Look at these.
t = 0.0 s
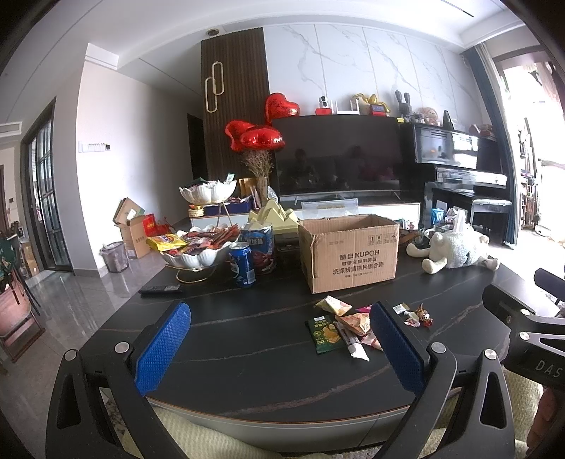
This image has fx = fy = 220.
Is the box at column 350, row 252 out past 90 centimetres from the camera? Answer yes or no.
no

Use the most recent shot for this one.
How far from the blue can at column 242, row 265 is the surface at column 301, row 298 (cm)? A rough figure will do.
around 17 centimetres

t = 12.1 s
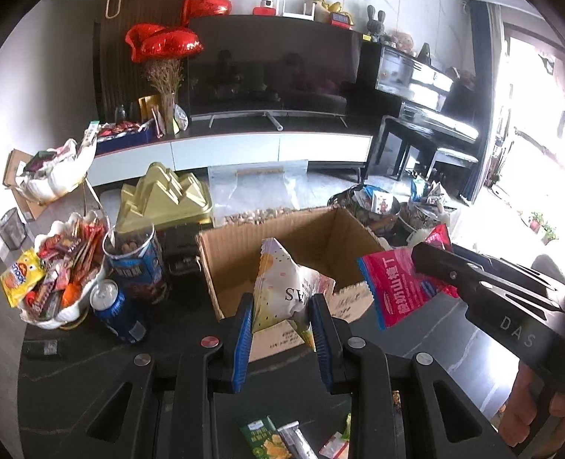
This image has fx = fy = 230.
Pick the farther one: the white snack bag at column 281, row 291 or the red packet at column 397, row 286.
the red packet

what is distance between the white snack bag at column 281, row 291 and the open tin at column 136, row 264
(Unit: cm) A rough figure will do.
around 28 centimetres

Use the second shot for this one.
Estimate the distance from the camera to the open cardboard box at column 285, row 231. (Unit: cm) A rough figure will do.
around 36 centimetres

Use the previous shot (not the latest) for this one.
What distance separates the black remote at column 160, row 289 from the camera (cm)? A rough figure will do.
around 56 centimetres

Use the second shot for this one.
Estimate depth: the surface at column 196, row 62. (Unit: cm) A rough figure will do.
around 106 centimetres

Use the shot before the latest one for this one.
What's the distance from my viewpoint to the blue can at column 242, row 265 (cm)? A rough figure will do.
around 55 centimetres

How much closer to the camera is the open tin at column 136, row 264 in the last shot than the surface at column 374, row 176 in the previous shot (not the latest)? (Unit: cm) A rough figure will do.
150 centimetres

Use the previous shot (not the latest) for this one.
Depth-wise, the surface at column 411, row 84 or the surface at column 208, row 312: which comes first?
the surface at column 208, row 312

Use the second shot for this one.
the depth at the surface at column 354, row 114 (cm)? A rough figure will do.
around 159 centimetres

